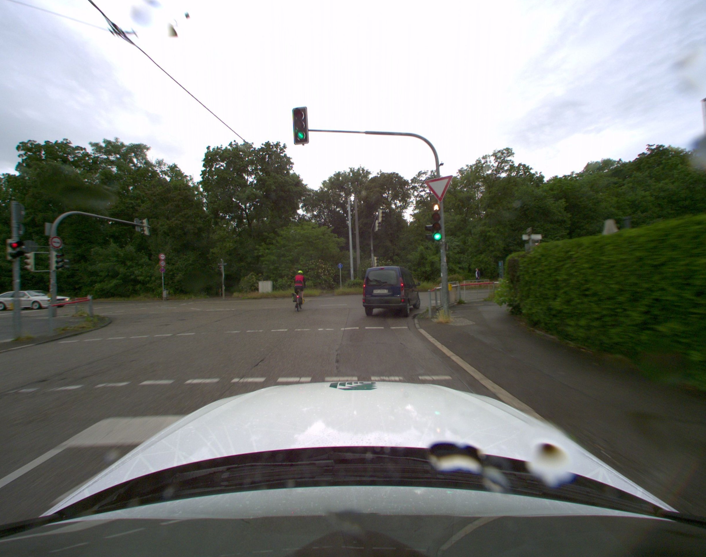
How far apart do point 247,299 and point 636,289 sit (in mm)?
22409

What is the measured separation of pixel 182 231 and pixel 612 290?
3876 cm

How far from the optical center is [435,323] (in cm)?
806

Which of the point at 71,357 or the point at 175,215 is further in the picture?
the point at 175,215

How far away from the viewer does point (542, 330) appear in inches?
248

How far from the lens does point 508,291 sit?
9303mm

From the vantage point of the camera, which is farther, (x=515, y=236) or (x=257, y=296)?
(x=515, y=236)

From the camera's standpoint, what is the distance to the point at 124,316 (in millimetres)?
13345

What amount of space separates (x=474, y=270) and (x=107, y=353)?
31.5 m

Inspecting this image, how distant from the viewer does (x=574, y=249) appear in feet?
16.4

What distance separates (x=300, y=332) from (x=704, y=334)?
6.95 meters

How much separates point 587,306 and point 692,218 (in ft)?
5.86

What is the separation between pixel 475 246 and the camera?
32.6 metres

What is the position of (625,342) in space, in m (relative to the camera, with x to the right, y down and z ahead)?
(3.93, 0.91, 4.16)

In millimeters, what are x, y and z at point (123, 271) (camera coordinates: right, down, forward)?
(-24154, -730, 29378)

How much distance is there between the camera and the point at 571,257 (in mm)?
5022

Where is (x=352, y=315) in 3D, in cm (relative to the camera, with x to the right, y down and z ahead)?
(-3, 135, 1045)

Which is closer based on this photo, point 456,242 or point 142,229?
point 142,229

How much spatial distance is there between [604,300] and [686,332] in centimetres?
105

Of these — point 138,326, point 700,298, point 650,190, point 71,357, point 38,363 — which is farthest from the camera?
point 650,190

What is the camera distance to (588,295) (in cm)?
474

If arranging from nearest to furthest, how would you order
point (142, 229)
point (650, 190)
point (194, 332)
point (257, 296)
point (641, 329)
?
point (641, 329), point (194, 332), point (142, 229), point (257, 296), point (650, 190)

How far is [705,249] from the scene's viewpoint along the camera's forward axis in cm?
303
